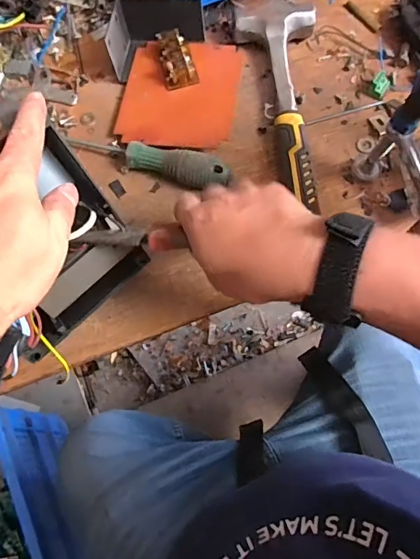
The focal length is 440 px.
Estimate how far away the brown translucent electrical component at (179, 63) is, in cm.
48.3
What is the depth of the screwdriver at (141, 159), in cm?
44.7
